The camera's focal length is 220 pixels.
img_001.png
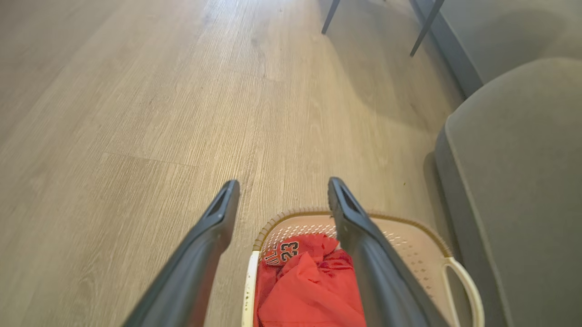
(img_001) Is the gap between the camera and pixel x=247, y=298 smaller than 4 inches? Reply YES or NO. NO
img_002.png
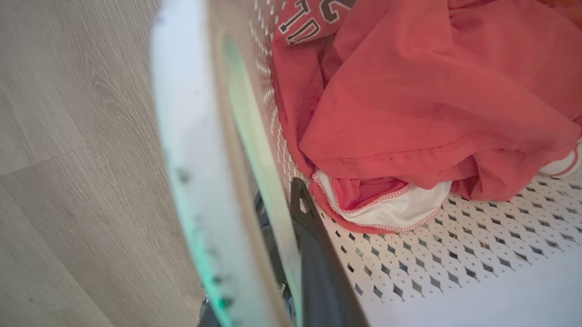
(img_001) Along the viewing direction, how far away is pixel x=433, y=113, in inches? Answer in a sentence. The camera sees pixel x=433, y=113 at a depth of 29.0 inches.
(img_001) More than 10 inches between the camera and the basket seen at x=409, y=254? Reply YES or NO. YES
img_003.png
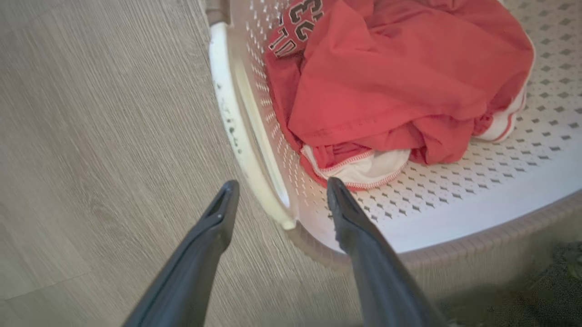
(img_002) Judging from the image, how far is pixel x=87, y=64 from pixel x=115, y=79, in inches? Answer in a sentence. A straight line from pixel x=87, y=64 to pixel x=115, y=79 would be 1.8 inches long.
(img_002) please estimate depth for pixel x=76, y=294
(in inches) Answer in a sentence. Pixel x=76, y=294 lies at roughly 18.0 inches from the camera.
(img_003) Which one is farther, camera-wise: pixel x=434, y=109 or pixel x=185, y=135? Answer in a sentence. Between pixel x=434, y=109 and pixel x=185, y=135, the more distant from the lens is pixel x=185, y=135.
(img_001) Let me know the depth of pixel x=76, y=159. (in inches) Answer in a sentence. Pixel x=76, y=159 sits 16.3 inches from the camera.
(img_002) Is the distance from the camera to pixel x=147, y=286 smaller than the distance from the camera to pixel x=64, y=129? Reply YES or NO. NO
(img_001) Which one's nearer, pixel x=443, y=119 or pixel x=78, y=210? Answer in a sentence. Between pixel x=78, y=210 and pixel x=443, y=119, the nearer to the camera turns out to be pixel x=78, y=210.
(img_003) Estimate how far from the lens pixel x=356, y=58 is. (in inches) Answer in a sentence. The camera depth at pixel x=356, y=58 is 6.9 inches.
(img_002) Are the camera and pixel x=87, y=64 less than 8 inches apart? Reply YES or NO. NO
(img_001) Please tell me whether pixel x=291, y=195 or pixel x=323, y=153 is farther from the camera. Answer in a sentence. For pixel x=291, y=195 versus pixel x=323, y=153, the deeper object is pixel x=323, y=153.
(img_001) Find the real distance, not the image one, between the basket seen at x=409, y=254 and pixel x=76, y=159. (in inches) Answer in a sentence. The estimated distance from pixel x=76, y=159 to the basket seen at x=409, y=254 is 24.9 inches.
